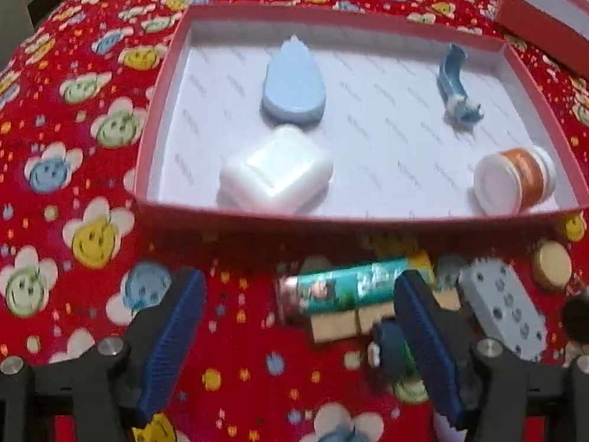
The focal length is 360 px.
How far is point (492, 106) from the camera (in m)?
0.267
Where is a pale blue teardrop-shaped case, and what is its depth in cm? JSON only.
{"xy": [294, 88], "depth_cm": 22.7}
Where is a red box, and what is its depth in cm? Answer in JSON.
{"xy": [543, 13], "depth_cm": 34.3}
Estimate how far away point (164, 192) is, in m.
0.191
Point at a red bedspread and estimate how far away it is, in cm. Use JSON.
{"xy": [61, 261], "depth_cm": 16.0}
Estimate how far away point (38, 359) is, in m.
0.130
